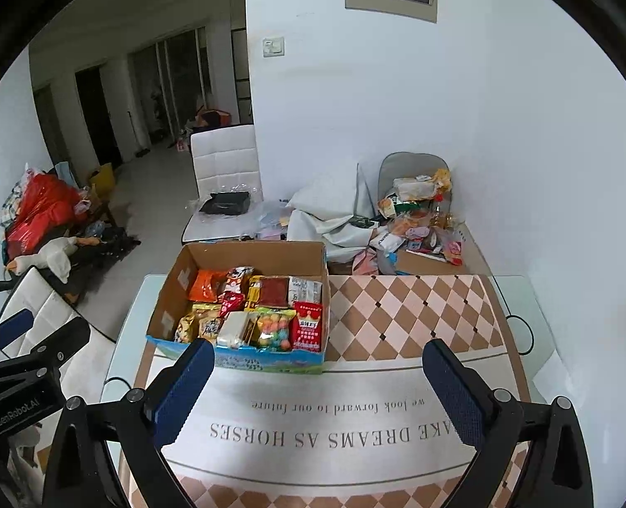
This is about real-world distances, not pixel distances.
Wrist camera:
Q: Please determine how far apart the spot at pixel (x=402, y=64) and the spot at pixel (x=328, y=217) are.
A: 0.87 m
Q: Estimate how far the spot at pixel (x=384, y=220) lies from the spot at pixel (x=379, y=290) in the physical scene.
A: 0.74 m
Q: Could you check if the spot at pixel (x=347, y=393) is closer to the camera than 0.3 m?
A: No
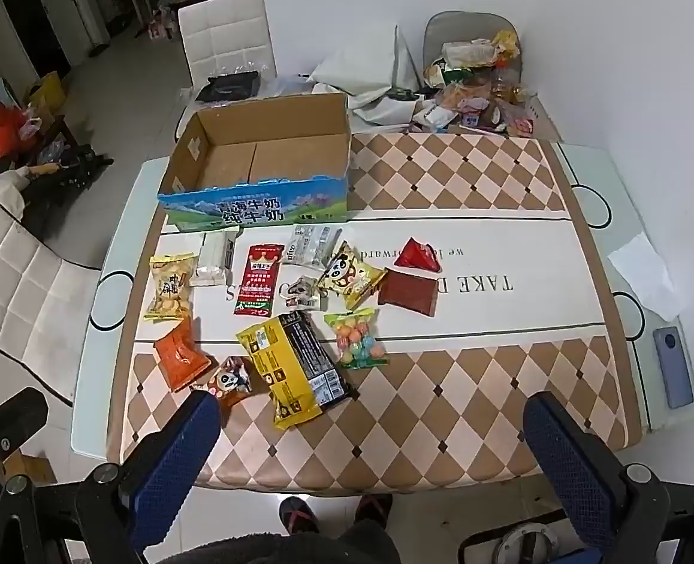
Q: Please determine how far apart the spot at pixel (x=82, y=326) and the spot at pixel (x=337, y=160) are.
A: 0.92 m
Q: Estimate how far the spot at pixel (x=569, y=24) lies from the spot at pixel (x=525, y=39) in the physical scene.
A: 0.36 m
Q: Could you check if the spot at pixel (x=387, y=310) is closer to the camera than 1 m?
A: Yes
